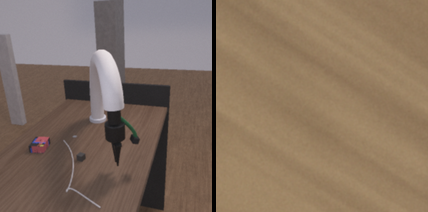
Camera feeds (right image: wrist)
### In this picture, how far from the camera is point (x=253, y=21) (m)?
0.116 m

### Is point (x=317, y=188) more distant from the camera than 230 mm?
No

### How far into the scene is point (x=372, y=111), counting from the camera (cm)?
11.7 cm

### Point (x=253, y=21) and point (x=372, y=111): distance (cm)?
3.4 cm

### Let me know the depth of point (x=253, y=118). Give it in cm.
12.1 cm

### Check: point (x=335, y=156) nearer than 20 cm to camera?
Yes

